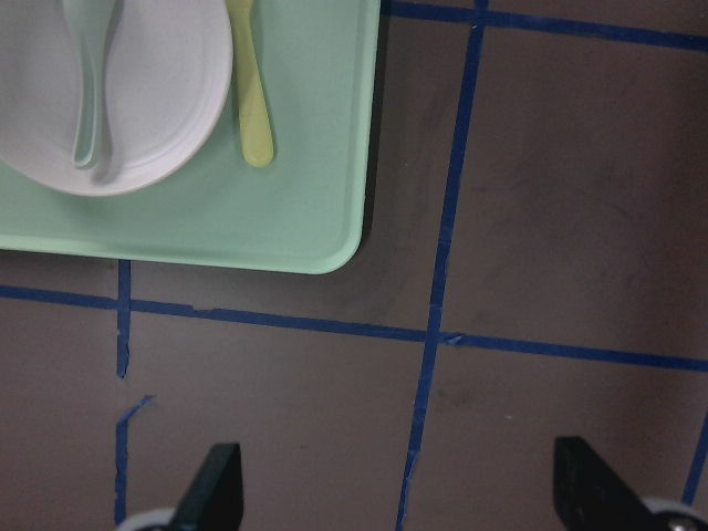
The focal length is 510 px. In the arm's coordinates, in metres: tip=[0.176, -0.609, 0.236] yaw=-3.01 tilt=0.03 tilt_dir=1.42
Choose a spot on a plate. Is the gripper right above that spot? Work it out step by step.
Plate: pixel (170, 52)
Spot straight below the gripper: (377, 299)
Gap right in the image ≈ -0.139 m
Gap up in the image ≈ 0.181 m
Image right, in the arm's axes = (cos(yaw), sin(yaw)) = (cos(-3.01), sin(-3.01)) = (-0.991, -0.131)
Image up, in the arm's axes = (-sin(yaw), cos(yaw)) = (0.131, -0.991)
Move = gap right * image right + gap up * image up = -0.139 * (-0.991, -0.131) + 0.181 * (0.131, -0.991) = (0.161, -0.161) m
Goal = tip + move = (0.176, -0.609) + (0.161, -0.161) = (0.337, -0.770) m
Distance to move = sqrt(0.161^2 + (-0.161)^2) = 0.228 m
Lined up (within 0.02 m)? 0.228 >= 0.02, so no
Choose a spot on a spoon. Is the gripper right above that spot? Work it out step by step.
Spoon: pixel (86, 17)
Spot straight below the gripper: (377, 299)
Gap right in the image ≈ -0.196 m
Gap up in the image ≈ 0.205 m
Image right, in the arm's axes = (cos(yaw), sin(yaw)) = (cos(-3.01), sin(-3.01)) = (-0.991, -0.131)
Image up, in the arm's axes = (-sin(yaw), cos(yaw)) = (0.131, -0.991)
Move = gap right * image right + gap up * image up = -0.196 * (-0.991, -0.131) + 0.205 * (0.131, -0.991) = (0.221, -0.177) m
Goal = tip + move = (0.176, -0.609) + (0.221, -0.177) = (0.397, -0.786) m
Distance to move = sqrt(0.221^2 + (-0.177)^2) = 0.283 m
Lined up (within 0.02 m)? 0.283 >= 0.02, so no
